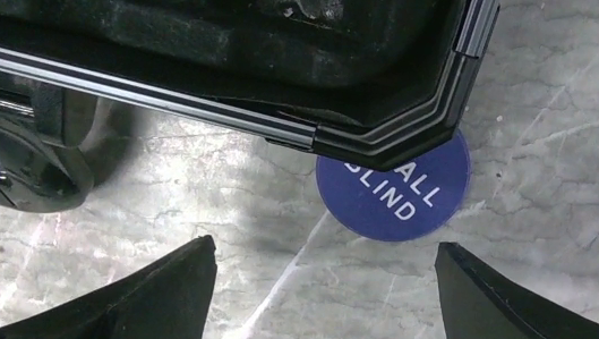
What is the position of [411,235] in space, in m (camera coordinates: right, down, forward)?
(0.037, 0.021, 0.157)

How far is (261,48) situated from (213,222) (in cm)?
7.9

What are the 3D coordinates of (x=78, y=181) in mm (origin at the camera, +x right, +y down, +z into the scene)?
(-64, 4, 149)

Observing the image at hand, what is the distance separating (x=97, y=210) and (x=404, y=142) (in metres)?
0.12

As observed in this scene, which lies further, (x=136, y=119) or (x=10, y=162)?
(x=136, y=119)

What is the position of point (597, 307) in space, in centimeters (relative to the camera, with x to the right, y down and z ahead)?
(10.3, 4.8, 15.9)

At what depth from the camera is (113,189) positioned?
17.3cm

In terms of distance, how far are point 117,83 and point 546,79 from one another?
11.3cm

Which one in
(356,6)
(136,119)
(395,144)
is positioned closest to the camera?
(395,144)

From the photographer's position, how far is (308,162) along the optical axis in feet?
0.52

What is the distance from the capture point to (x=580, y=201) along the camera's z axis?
147 millimetres

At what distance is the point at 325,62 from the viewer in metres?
0.10

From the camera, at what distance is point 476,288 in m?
0.10

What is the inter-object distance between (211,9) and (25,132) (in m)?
0.06

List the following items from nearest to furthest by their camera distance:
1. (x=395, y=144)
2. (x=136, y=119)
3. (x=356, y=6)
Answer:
(x=395, y=144) < (x=356, y=6) < (x=136, y=119)

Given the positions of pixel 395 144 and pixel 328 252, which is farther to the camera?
pixel 328 252

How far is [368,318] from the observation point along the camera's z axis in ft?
0.57

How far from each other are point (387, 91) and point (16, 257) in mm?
159

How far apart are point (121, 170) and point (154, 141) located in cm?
1.7

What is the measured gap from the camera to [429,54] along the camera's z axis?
0.10 metres

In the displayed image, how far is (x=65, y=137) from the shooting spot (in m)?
0.12

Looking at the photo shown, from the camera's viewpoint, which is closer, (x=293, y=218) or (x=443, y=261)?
(x=443, y=261)

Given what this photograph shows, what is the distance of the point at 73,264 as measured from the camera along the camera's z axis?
187mm
